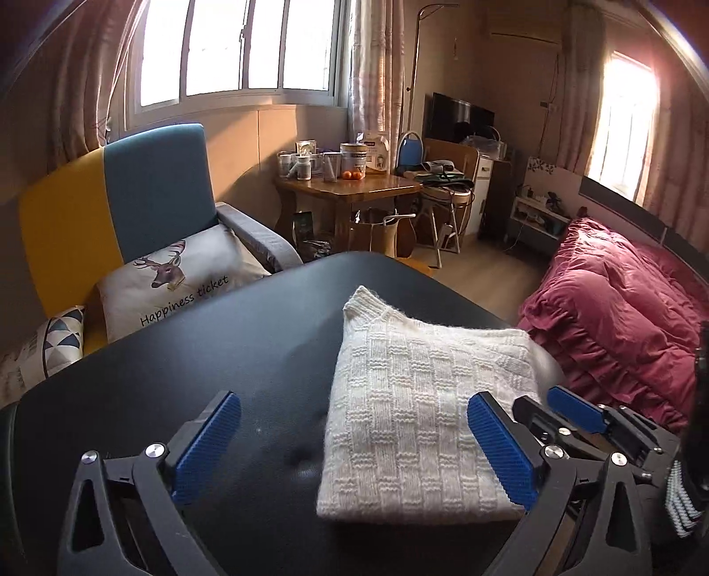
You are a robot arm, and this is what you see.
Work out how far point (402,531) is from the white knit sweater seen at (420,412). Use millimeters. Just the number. 120
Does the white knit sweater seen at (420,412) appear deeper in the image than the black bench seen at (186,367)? Nope
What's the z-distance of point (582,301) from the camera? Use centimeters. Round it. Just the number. 54
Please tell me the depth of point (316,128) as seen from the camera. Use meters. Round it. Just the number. 1.19
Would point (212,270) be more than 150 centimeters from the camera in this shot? Nope
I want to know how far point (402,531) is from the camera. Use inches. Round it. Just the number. 7
